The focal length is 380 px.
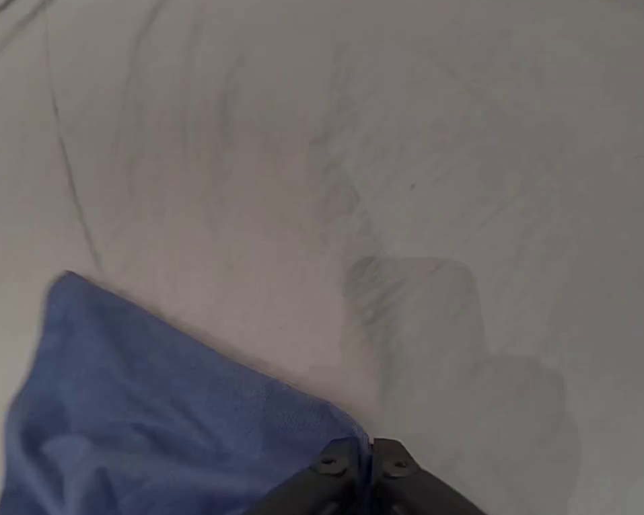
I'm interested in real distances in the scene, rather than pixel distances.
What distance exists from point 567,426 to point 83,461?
198 mm

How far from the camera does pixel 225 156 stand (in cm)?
18.2

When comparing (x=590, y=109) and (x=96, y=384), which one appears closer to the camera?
(x=96, y=384)

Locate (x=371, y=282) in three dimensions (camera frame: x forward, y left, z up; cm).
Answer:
(15.3, -2.0, -1.0)

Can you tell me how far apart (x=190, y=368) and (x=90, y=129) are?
0.159 meters

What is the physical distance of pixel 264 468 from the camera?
121 mm

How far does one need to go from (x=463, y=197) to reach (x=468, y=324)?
62 mm

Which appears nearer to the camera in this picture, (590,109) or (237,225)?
(237,225)

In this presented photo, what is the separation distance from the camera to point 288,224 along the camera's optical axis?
16.4cm

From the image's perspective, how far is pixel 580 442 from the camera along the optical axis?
12.0cm

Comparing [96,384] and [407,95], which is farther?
[407,95]

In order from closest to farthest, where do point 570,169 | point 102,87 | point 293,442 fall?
point 293,442, point 570,169, point 102,87

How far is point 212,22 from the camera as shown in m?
0.239

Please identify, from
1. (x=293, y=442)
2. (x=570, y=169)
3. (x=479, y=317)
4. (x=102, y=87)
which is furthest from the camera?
(x=102, y=87)

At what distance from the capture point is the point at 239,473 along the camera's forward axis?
0.120 meters

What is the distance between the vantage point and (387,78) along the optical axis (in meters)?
0.207

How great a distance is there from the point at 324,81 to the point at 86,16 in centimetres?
25.9

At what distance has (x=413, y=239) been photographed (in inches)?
6.33

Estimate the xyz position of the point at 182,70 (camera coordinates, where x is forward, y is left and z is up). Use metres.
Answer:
(0.214, 0.089, 0.117)

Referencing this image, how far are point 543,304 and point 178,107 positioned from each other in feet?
0.698

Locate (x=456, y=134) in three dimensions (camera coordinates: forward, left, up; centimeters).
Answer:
(18.8, -7.0, 6.6)

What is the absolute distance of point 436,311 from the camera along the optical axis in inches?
5.78

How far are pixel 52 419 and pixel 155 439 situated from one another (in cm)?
5.8
